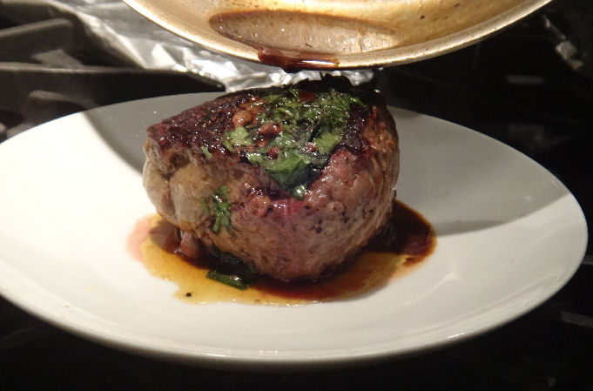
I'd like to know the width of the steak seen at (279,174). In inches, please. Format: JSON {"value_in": 3.5}
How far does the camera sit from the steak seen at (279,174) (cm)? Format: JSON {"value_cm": 29.9}
